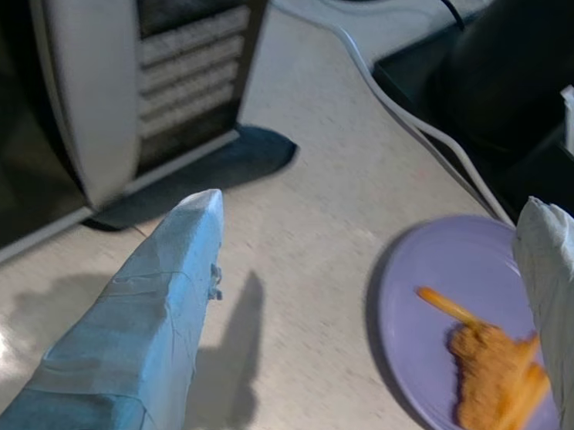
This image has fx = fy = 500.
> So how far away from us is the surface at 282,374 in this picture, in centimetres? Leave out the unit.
32.8
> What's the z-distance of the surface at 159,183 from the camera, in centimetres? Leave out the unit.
36.1
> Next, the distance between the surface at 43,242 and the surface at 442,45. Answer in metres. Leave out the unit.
0.439
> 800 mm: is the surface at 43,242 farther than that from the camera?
No
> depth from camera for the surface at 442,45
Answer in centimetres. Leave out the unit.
54.3
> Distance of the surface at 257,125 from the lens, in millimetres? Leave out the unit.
420
